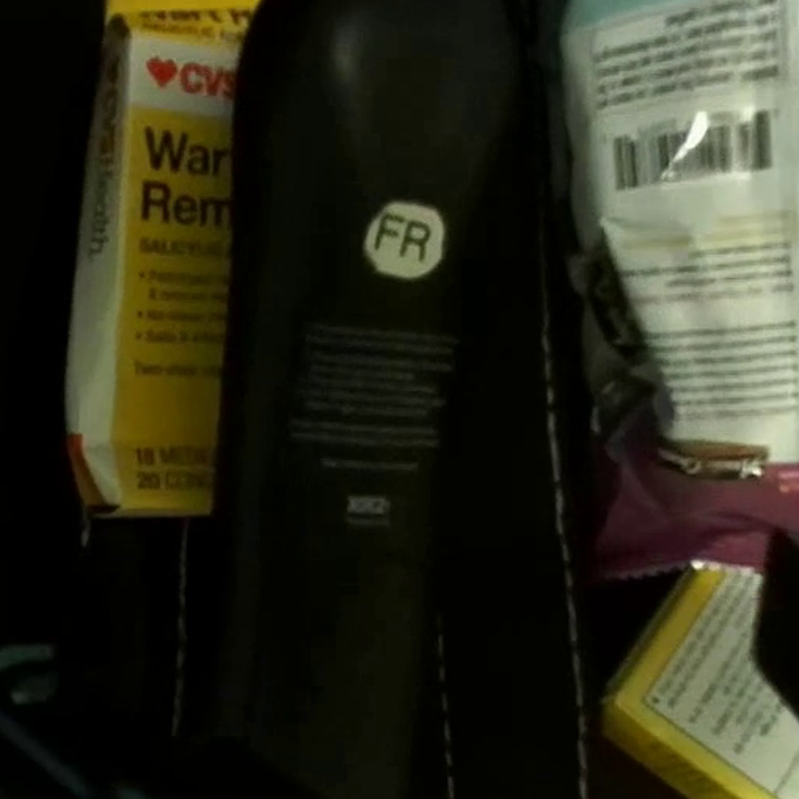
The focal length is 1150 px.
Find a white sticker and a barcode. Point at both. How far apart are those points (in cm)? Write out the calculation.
White sticker: at (405, 231), depth ~ 18.9 cm
Barcode: at (678, 153), depth ~ 18.4 cm
Difference across the image ~ 4.4 cm
Depth difference = 18.9 - 18.4 = 0.5 cm
Straight-line distance = sqrt(difference across the image**2 + depth difference**2) = sqrt(4.4**2 + 0.5**2) = 4.4 cm
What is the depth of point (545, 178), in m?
0.227
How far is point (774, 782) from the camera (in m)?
0.205
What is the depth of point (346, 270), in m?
0.189
